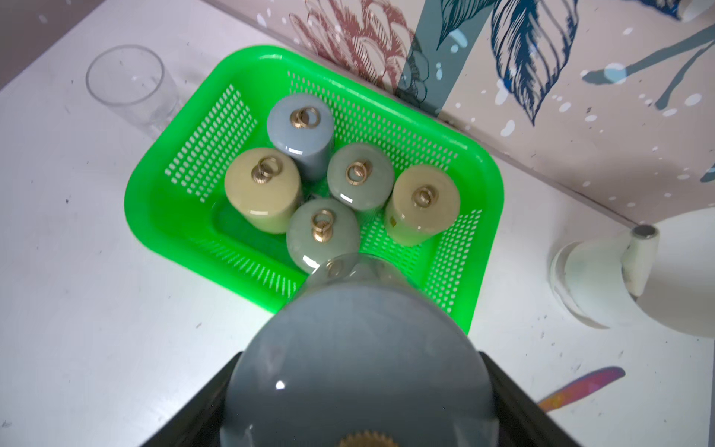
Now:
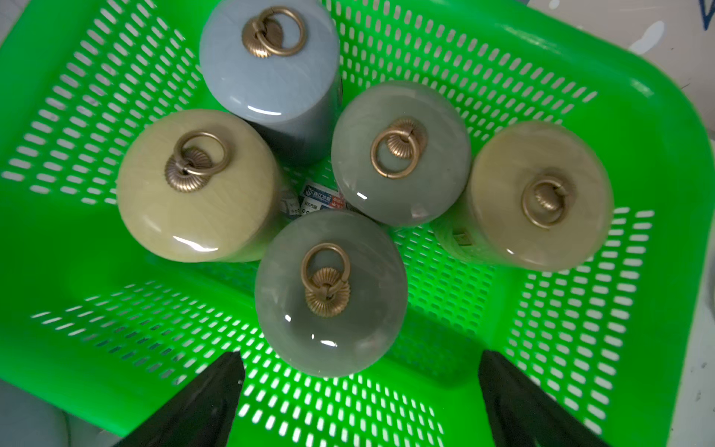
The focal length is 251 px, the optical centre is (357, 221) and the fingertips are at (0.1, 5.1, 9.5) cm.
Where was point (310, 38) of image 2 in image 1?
[321, 121]
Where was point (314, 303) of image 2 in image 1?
[316, 235]
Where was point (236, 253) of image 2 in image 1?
[277, 216]
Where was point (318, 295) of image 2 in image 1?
[318, 231]
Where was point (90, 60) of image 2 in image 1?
[209, 121]
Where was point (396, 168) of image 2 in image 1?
[357, 179]
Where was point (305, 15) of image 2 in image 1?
[320, 111]
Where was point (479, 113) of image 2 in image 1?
[405, 159]
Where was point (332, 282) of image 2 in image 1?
[325, 226]
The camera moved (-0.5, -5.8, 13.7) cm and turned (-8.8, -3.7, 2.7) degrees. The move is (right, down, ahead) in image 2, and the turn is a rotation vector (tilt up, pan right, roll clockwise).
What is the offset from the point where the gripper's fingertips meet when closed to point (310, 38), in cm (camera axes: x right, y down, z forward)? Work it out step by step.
Same point in image 1: (321, 121)
Lens distortion: small, but non-square pixels can throw off triangulation
Depth ≈ 12.7 cm
Right of the camera ≈ -2.4 cm
Down from the camera ≈ -8.6 cm
From the fingertips = (right, down, depth) − fingertips = (-2.4, -8.6, 12.7) − (0.1, 5.1, 9.5) = (-2.5, -13.7, 3.2) cm
Between the fingers? no
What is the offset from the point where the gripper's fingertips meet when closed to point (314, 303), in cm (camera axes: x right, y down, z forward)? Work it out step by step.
Same point in image 1: (316, 235)
Lens distortion: small
Without the rotation = (316, 235) rotated by (8.8, 3.7, -2.7) degrees = (332, 198)
Disparity in y = 198 − 303 = -105 px
Pixels from centre = 198 − 221 = -23 px
Depth = (focal length × move down − pixels from centre × move ahead) ÷ disparity = (251 × (-5.8) − (-23) × 13.7) ÷ (-105) = (-1455.8 − (-315.1)) ÷ (-105) = -1140.7 ÷ (-105) = 10.9 cm
Right of the camera ≈ -1.9 cm
Down from the camera ≈ 3.3 cm
From the fingertips = (right, down, depth) − fingertips = (-1.9, 3.3, 10.9) − (0.1, 5.1, 9.5) = (-2.0, -1.8, 1.4) cm
Between the fingers? no
